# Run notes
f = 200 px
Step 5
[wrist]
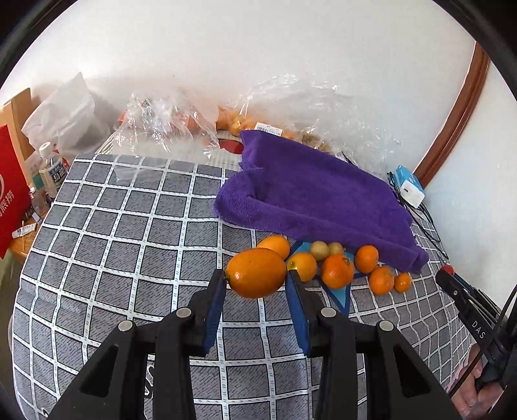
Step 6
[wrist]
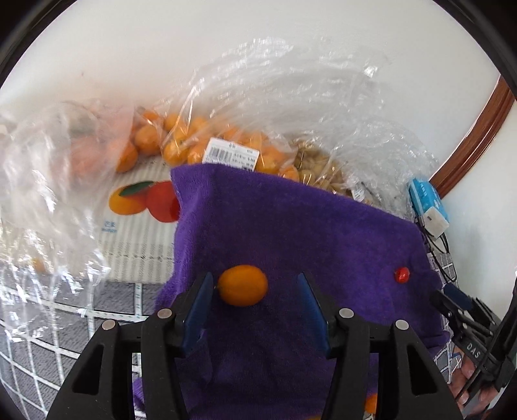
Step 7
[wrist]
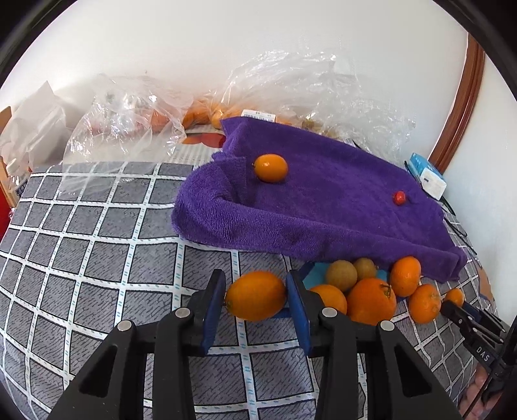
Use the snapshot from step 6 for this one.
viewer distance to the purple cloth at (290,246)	19 cm
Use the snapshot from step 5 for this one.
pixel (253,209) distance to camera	22 cm
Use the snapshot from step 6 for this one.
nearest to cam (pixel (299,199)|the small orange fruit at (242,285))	the small orange fruit at (242,285)
